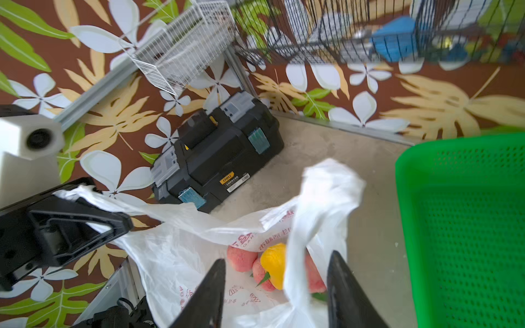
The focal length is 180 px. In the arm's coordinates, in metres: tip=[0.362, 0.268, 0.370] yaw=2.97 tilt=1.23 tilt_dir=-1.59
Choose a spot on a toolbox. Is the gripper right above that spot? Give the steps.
Toolbox: at (216, 158)
Going straight down, the gripper lands at: (341, 322)
Gap right in the picture ≈ -0.230 m
Gap up in the picture ≈ 0.333 m
Picture right, in the arm's axes = (cos(yaw), sin(yaw)) = (cos(2.97), sin(2.97)) = (-0.985, 0.171)
Picture up, in the arm's axes = (-sin(yaw), cos(yaw)) = (-0.171, -0.985)
Move = gap right · picture right + gap up · picture up = -0.230 · (-0.985, 0.171) + 0.333 · (-0.171, -0.985) = (0.170, -0.367) m
Goal = tip + move = (0.362, 0.268) + (0.170, -0.367) = (0.532, -0.099) m
Distance to move = √(0.170² + (-0.367)²) = 0.404 m
Lined up (within 0.02 m)? 0.404 ≥ 0.02, so no
